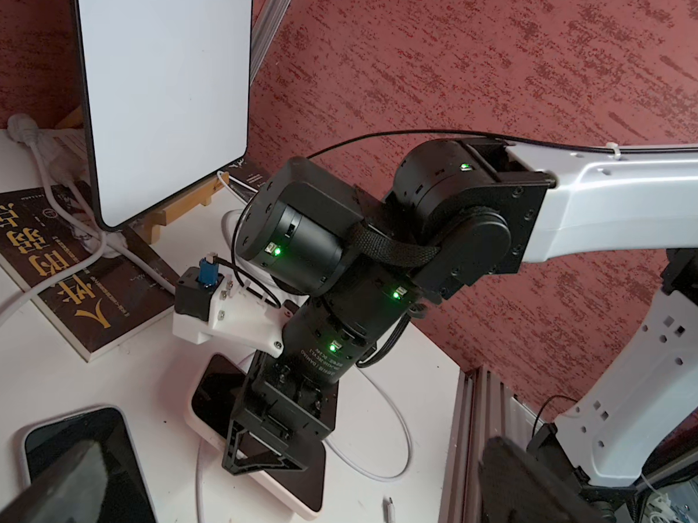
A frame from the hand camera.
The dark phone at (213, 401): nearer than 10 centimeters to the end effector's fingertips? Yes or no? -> no
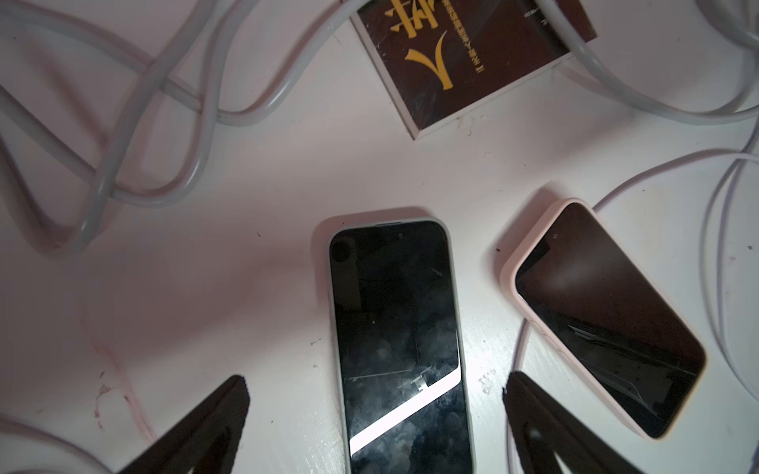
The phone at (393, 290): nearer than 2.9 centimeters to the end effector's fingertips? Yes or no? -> no
